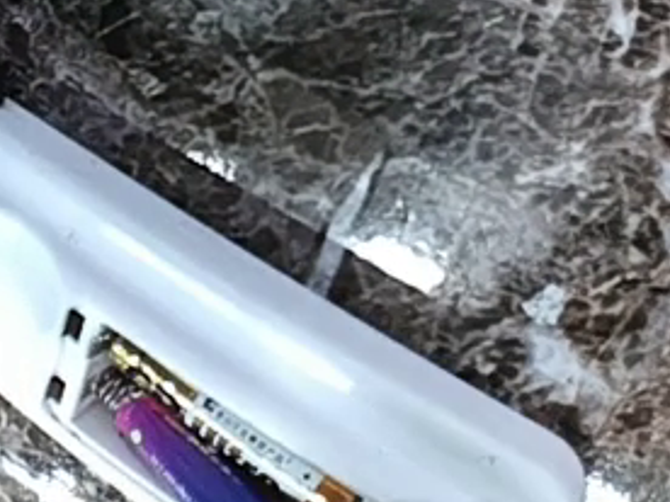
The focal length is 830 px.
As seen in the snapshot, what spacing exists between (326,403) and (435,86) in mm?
45

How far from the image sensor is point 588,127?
103 mm

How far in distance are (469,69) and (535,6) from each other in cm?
1.2

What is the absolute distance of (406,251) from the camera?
118 millimetres

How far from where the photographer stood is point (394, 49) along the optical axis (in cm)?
11.0

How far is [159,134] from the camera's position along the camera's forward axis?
13.0 cm

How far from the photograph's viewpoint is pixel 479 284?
0.378 ft

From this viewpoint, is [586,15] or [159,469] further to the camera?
[159,469]

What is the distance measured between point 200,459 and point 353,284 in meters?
0.03

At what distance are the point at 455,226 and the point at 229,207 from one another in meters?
0.04

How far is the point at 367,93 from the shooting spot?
0.11 metres

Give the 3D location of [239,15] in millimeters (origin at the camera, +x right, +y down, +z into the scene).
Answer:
(-14, -34, 118)

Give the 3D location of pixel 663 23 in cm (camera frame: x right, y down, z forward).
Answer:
(4.1, -2.7, 9.5)

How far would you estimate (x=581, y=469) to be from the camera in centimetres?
10.9

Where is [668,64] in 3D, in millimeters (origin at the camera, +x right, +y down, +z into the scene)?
(42, -22, 96)

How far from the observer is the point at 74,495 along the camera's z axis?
0.17m

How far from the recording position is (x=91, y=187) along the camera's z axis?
0.12m

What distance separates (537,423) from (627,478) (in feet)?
0.05

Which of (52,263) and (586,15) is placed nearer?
(586,15)
